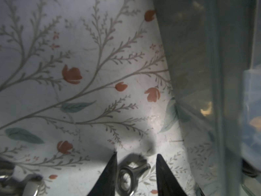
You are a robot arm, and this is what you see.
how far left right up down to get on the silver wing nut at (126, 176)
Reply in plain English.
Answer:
In its own frame, the gripper should go toward the silver wing nut at (126, 176) by 0 inches to the left and 1 inch down.
